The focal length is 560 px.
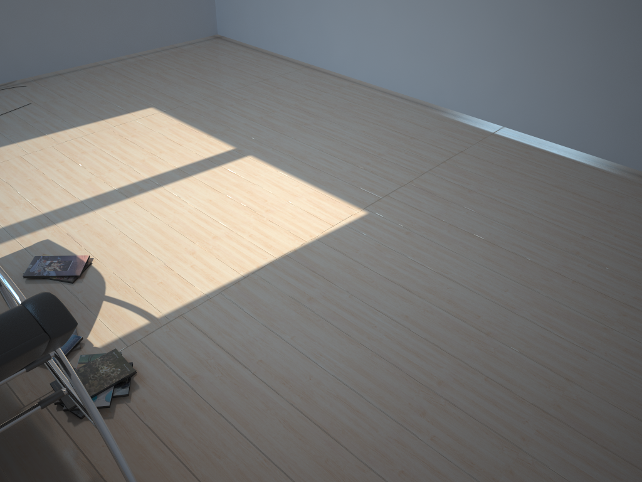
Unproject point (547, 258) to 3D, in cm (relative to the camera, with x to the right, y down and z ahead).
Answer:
(137, 11, 338)

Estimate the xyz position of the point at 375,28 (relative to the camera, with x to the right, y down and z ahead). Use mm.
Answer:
(534, -2065, 5411)

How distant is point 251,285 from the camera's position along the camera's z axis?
122 inches

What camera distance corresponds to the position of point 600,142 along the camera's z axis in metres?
4.39

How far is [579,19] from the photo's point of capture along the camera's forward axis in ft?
13.6

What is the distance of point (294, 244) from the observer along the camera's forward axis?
3.44m

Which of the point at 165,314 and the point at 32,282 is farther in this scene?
the point at 32,282

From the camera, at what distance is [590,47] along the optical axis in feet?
13.6

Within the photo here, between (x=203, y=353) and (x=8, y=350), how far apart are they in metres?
1.29

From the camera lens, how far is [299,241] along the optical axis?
3.47 metres

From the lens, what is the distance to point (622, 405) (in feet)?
8.17

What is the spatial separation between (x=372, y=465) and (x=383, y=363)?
1.81 ft

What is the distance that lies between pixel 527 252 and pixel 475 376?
1.14 m

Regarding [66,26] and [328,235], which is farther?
[66,26]

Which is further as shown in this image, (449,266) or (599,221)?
(599,221)

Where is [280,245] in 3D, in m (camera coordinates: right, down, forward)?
(-0.25, 0.03, 3.43)

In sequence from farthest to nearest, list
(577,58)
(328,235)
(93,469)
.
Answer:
(577,58) → (328,235) → (93,469)

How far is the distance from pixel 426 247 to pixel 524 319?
764 millimetres

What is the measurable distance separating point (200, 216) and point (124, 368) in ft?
4.51

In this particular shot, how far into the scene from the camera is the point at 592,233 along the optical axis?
3618 mm

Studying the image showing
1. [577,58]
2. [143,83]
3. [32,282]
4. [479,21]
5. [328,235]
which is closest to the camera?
[32,282]

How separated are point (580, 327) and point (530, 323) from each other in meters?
0.26

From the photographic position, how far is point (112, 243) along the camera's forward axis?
3.41 meters
